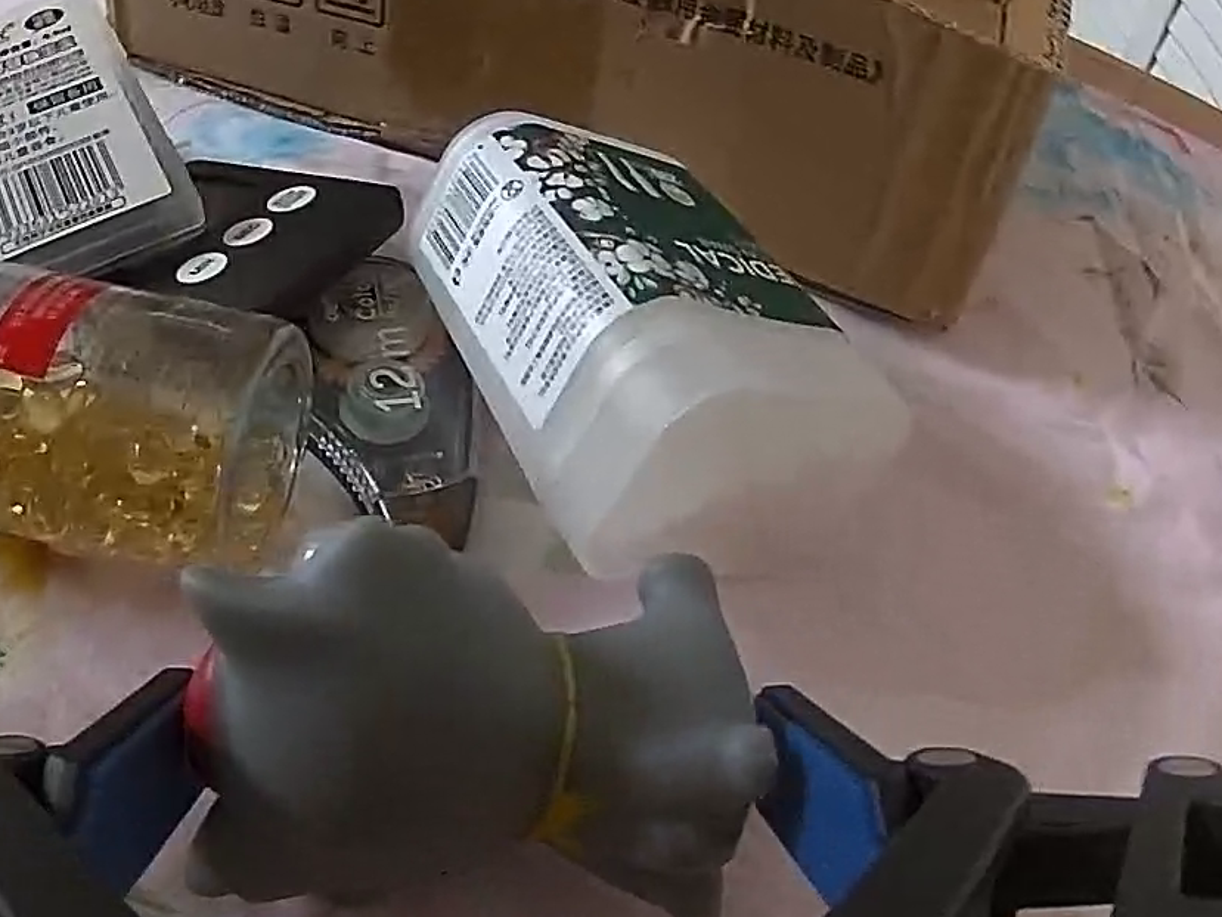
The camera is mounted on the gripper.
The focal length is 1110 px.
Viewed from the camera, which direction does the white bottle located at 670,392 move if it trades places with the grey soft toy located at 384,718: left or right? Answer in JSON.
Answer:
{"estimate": "left"}
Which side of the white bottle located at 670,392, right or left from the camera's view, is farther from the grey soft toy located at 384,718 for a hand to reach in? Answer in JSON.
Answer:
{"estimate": "right"}
